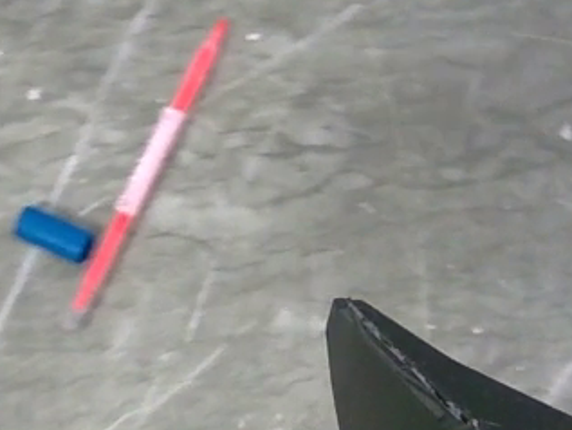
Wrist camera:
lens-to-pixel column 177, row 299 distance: 13 in.
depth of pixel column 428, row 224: 13 in.
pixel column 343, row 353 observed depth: 5 in.
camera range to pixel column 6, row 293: 13 in.
